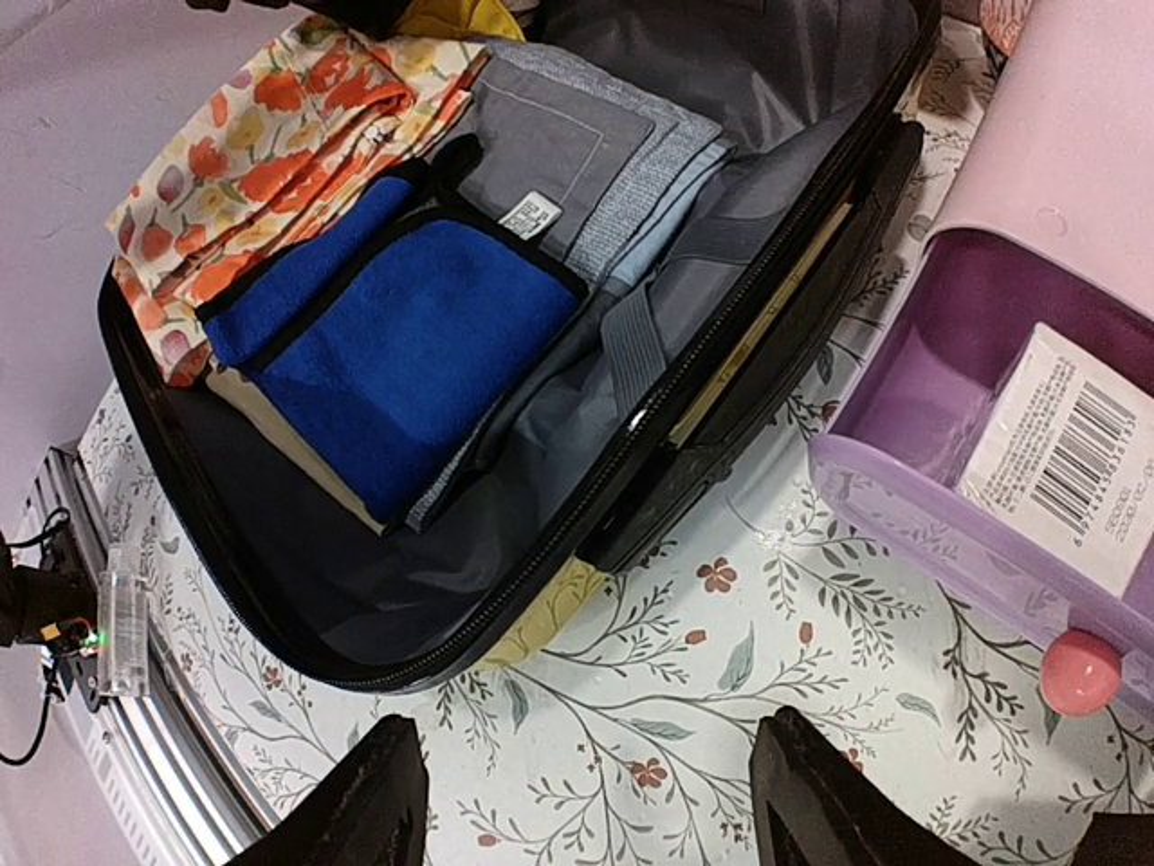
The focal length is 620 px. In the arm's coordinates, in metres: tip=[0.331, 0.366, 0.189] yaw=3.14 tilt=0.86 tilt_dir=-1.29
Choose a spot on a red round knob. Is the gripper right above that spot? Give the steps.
Red round knob: pixel (1079, 663)
Spot straight below the gripper: (717, 686)
Offset right in the image: about 0.110 m
Offset up in the image: about -0.002 m
Image right, in the arm's axes = (cos(yaw), sin(yaw)) = (cos(3.14), sin(3.14)) = (-1.000, 0.002)
Image up, in the arm's axes = (-sin(yaw), cos(yaw)) = (-0.002, -1.000)
Move = offset right * image right + offset up * image up = 0.110 * (-1.000, 0.002) + (-0.002) * (-0.002, -1.000) = (-0.110, 0.002) m
Target = tip + move = (0.331, 0.366) + (-0.110, 0.002) = (0.221, 0.368) m
Length of the move = sqrt((-0.110)^2 + 0.002^2) = 0.110 m
Lined up (within 0.02 m)? 0.110 >= 0.02, so no
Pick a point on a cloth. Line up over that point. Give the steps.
Cloth: pixel (330, 107)
Spot straight below the gripper: (717, 686)
Offset right in the image: about -0.175 m
Offset up in the image: about 0.315 m
Image right, in the arm's axes = (cos(yaw), sin(yaw)) = (cos(3.14), sin(3.14)) = (-1.000, 0.002)
Image up, in the arm's axes = (-sin(yaw), cos(yaw)) = (-0.002, -1.000)
Move = offset right * image right + offset up * image up = -0.175 * (-1.000, 0.002) + 0.315 * (-0.002, -1.000) = (0.174, -0.315) m
Target = tip + move = (0.331, 0.366) + (0.174, -0.315) = (0.505, 0.051) m
Length of the move = sqrt(0.174^2 + (-0.315)^2) = 0.360 m
Lined up already (within 0.02 m)? 0.360 >= 0.02, so no
